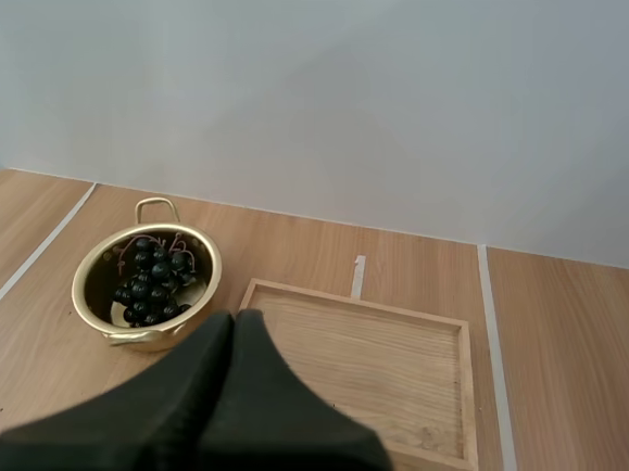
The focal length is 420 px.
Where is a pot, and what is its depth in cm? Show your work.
Pixel: (99, 275)
Endpoints: (100, 332), (200, 231)
Apparent size = √((200 - 100)² + (332 - 231)²) = 142 px
Real size ≈ 16.2 cm
Depth = focal length · real size / apparent size = 420 · 16.2 / 142 = 47.9 cm
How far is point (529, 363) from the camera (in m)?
0.464
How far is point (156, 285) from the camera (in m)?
0.502
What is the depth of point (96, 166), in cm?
68.6
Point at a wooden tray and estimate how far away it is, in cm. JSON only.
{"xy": [393, 367], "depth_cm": 45.6}
